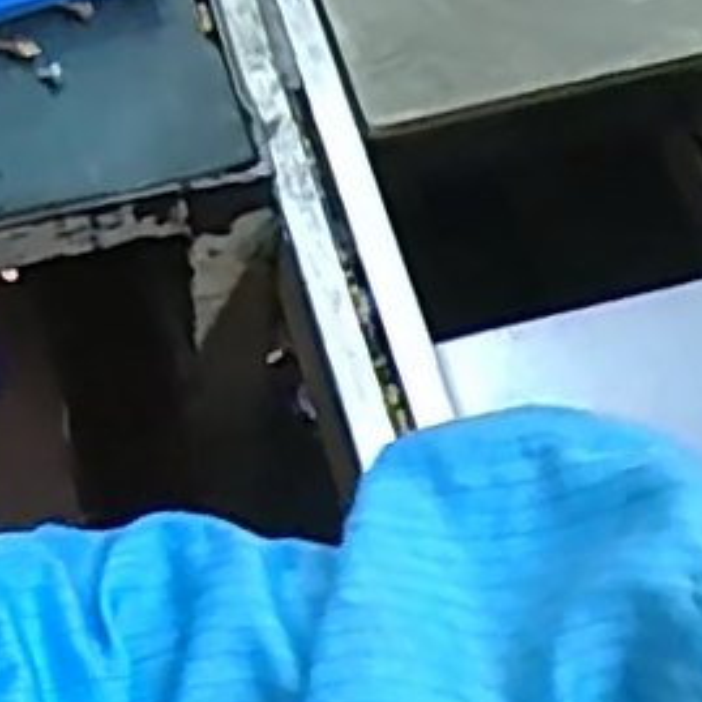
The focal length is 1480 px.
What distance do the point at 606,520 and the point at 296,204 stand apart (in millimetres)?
302

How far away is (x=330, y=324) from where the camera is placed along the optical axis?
0.580m

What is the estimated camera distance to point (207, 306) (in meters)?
0.657

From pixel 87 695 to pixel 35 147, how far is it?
30.4 cm

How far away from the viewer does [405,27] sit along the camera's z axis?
25.01 inches

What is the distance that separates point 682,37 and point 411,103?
12.2 cm

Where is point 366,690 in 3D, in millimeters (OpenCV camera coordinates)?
(3, 67, 305)

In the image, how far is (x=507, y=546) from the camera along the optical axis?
0.330 metres

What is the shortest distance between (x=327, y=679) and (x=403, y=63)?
1.214ft

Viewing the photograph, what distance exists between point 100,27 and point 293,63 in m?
0.084

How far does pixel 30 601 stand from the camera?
12.74 inches

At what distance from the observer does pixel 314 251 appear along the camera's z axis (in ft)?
1.949

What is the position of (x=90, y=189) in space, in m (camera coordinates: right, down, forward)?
(-0.101, -0.062, 0.562)

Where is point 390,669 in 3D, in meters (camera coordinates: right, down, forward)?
(0.008, 0.064, 0.310)

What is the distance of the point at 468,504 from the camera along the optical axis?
33.6 cm

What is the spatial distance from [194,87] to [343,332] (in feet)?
0.377

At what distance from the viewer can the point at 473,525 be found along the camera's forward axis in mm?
334

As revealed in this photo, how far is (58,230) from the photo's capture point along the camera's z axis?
0.568m
